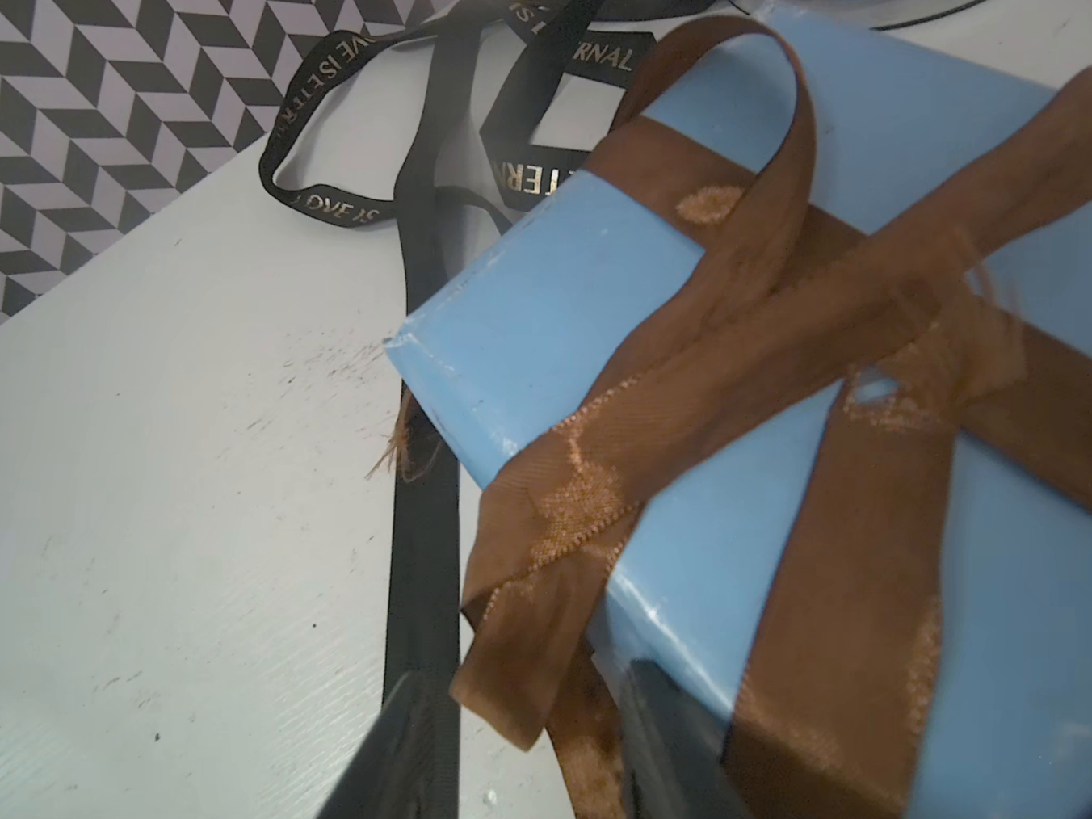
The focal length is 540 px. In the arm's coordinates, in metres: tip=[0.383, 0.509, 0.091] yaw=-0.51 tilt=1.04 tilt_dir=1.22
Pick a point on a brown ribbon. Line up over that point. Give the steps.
Brown ribbon: at (807, 301)
Going straight down, the gripper lands at: (513, 698)
Offset right in the image ~ 0.061 m
Offset up in the image ~ 0.061 m
Image right, in the arm's axes = (cos(yaw), sin(yaw)) = (cos(-0.51), sin(-0.51)) = (0.873, -0.488)
Image up, in the arm's axes = (-sin(yaw), cos(yaw)) = (0.488, 0.873)
Move = offset right * image right + offset up * image up = 0.061 * (0.873, -0.488) + 0.061 * (0.488, 0.873) = (0.083, 0.023) m
Target = tip + move = (0.383, 0.509) + (0.083, 0.023) = (0.466, 0.532) m
Length of the move = sqrt(0.083**2 + 0.023**2) = 0.086 m
Already lined up (within 0.02 m)? 0.086 >= 0.02, so no
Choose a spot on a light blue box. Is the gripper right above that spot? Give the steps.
Light blue box: at (1087, 641)
Going straight down, the gripper lands at: (513, 698)
Offset right in the image ~ 0.082 m
Offset up in the image ~ 0.005 m
Image right, in the arm's axes = (cos(yaw), sin(yaw)) = (cos(-0.51), sin(-0.51)) = (0.873, -0.488)
Image up, in the arm's axes = (-sin(yaw), cos(yaw)) = (0.488, 0.873)
Move = offset right * image right + offset up * image up = 0.082 * (0.873, -0.488) + 0.005 * (0.488, 0.873) = (0.074, -0.036) m
Target = tip + move = (0.383, 0.509) + (0.074, -0.036) = (0.457, 0.473) m
Length of the move = sqrt(0.074**2 + (-0.036)**2) = 0.082 m
Lined up (within 0.02 m)? 0.082 >= 0.02, so no
